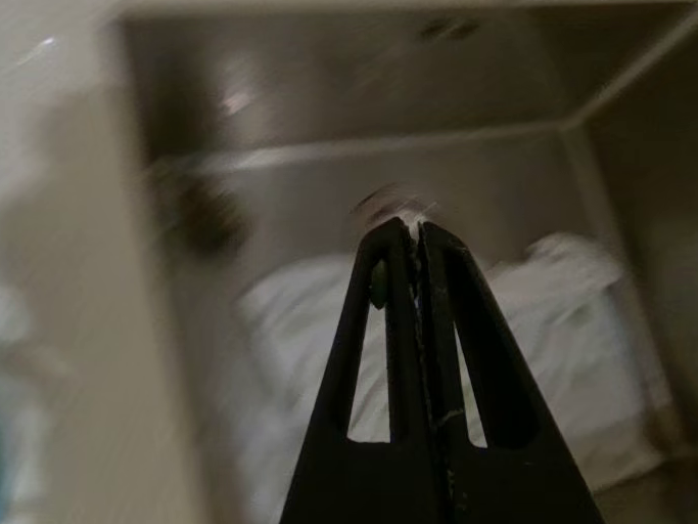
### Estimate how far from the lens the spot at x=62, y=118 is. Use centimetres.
35.0

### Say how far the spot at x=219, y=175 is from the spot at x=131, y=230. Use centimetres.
9.9

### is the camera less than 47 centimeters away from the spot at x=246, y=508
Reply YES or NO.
YES

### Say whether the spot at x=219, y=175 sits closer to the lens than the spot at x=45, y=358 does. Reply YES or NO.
NO

